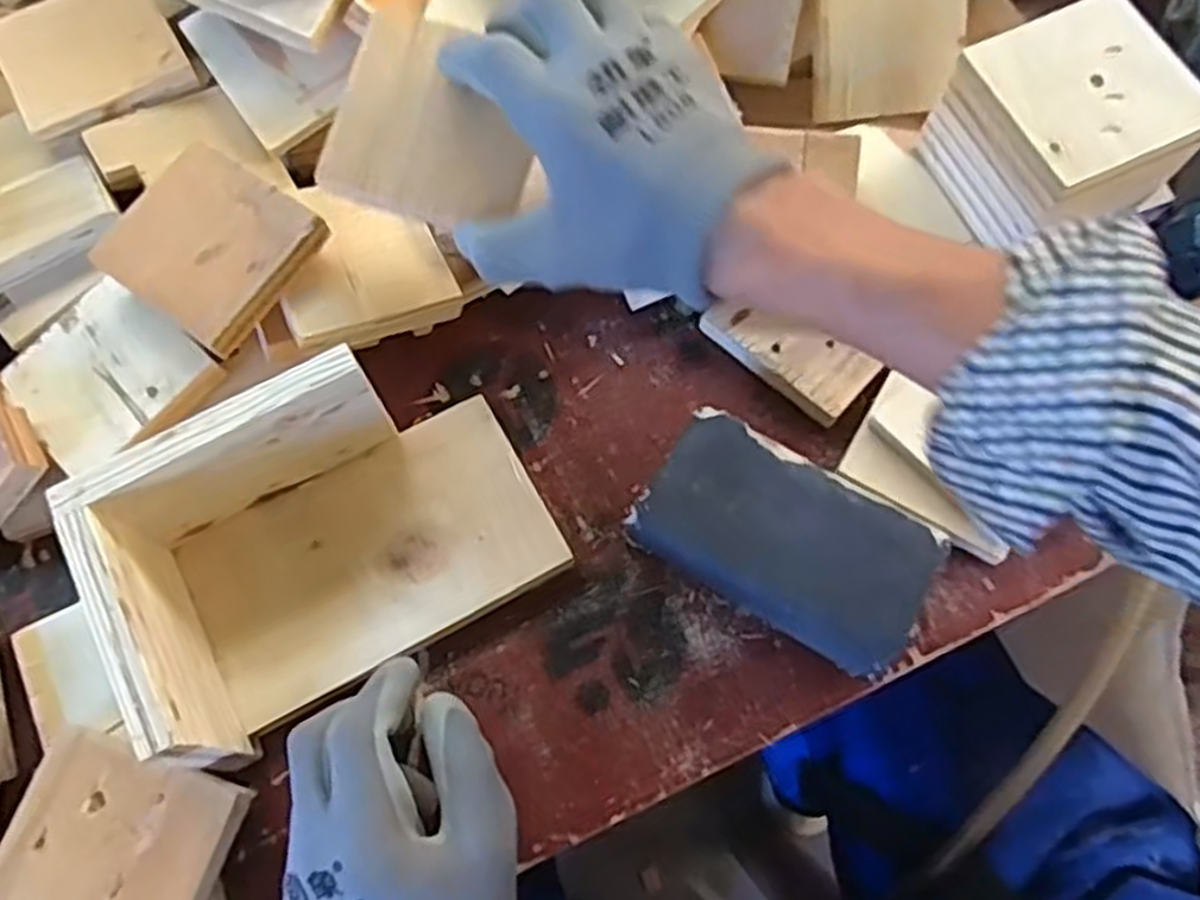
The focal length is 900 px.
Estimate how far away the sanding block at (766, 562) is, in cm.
44.3
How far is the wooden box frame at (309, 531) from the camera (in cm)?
42.2
